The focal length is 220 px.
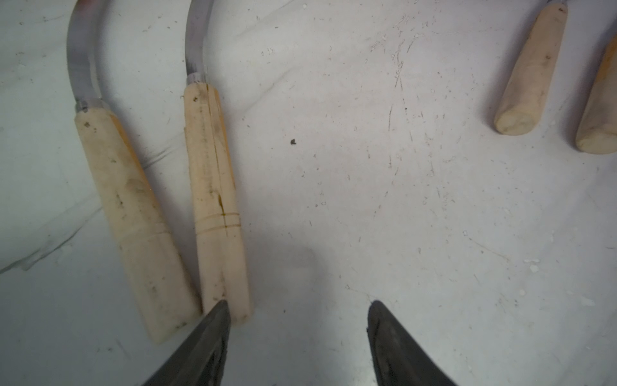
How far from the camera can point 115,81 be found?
151mm

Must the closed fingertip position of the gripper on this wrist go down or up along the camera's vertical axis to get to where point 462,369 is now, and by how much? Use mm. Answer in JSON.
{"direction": "down", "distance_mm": 44}

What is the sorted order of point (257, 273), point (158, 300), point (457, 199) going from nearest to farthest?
point (158, 300) < point (257, 273) < point (457, 199)

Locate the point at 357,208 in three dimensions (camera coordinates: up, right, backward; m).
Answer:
(-0.012, 0.035, -0.141)

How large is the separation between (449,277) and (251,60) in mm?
195

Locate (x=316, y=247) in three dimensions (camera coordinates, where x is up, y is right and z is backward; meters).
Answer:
(-0.033, 0.008, -0.133)

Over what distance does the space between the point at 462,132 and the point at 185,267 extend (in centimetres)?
20.6

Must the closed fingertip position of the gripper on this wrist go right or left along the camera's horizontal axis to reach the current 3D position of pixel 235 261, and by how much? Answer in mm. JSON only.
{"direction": "left", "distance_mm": 35}

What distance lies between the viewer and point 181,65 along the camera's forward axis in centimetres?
15.9

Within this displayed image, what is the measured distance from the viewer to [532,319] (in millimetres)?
132

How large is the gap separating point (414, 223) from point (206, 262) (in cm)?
12.6

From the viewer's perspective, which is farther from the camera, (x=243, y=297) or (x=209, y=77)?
(x=209, y=77)

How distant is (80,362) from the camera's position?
4.31 inches

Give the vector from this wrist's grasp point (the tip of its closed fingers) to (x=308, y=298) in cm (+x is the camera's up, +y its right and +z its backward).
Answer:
(-0.8, 0.2, -3.0)

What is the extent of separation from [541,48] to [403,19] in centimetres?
10.4

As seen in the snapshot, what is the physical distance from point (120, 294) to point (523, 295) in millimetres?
238

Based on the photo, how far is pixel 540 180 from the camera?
158 mm

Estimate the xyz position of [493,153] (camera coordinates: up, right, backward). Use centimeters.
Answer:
(2.5, 14.0, -16.0)

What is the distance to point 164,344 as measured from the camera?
0.114m

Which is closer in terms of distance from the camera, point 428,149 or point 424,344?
point 424,344

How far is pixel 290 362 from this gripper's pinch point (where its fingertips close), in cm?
4.3

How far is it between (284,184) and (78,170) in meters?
0.127

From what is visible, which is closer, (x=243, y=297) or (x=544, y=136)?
(x=243, y=297)

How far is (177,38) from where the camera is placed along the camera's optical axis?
0.165m

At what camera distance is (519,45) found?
0.626ft

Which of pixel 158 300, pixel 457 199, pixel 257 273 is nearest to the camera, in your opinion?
pixel 158 300

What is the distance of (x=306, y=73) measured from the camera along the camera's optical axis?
0.166 metres
